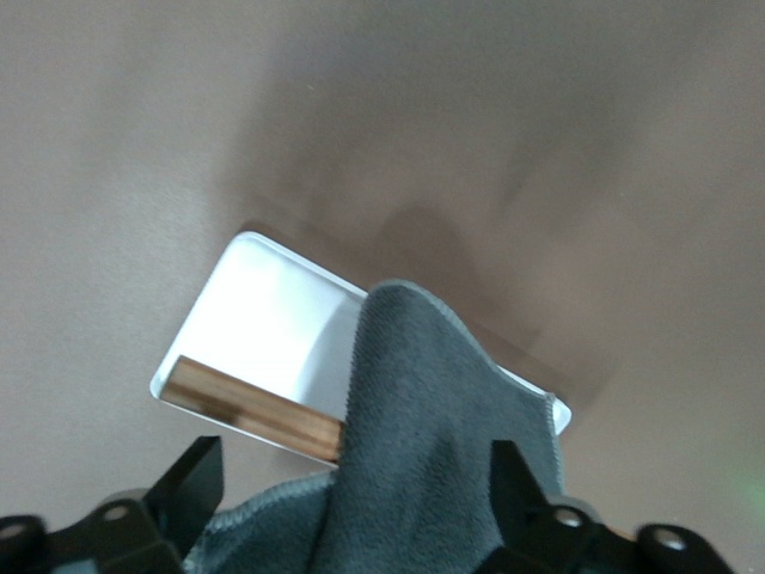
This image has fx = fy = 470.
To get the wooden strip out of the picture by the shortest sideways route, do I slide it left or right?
left
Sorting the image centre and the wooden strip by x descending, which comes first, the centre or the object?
the centre
